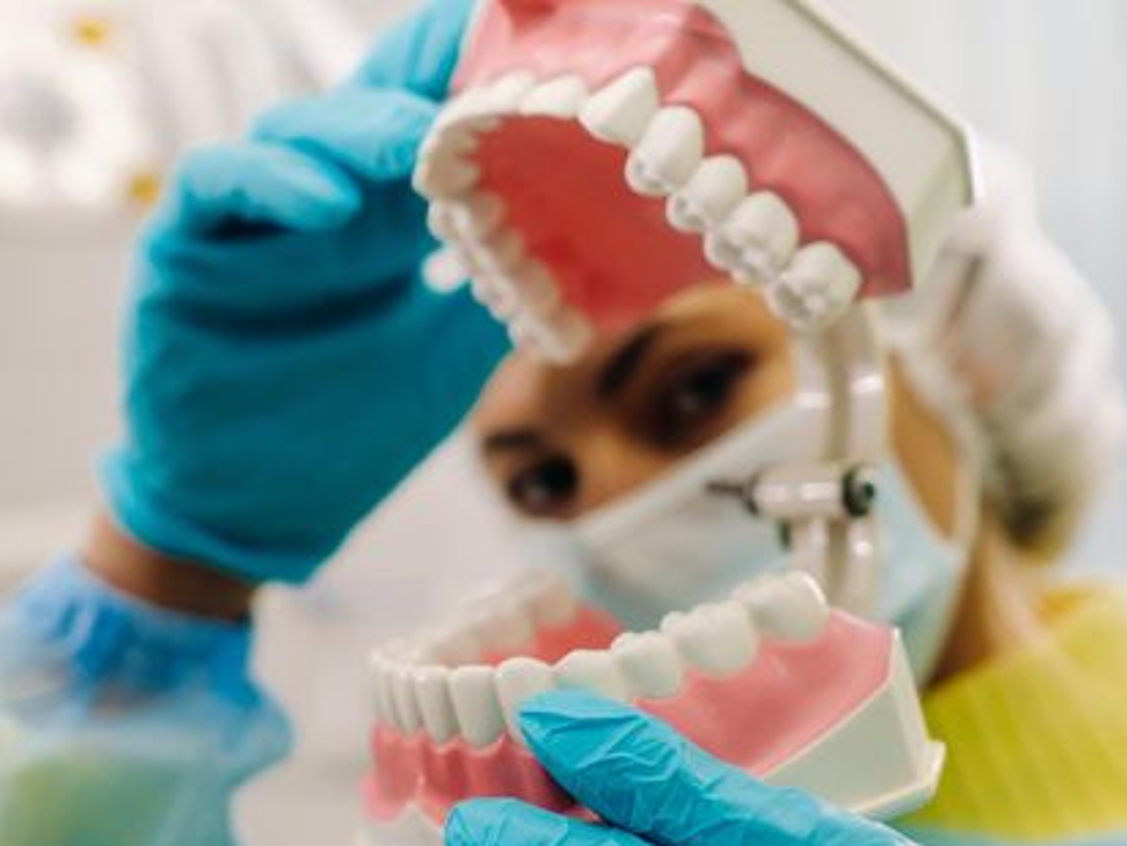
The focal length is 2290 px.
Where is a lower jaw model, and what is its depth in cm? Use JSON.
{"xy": [675, 672], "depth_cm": 46.1}
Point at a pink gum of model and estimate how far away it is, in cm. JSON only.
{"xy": [697, 710], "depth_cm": 46.1}
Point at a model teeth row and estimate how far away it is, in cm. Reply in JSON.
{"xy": [604, 672], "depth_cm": 46.2}
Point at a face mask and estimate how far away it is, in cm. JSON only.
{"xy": [740, 544], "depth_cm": 66.6}
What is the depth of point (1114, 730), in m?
0.670
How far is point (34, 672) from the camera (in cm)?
63.6
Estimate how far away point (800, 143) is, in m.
0.459
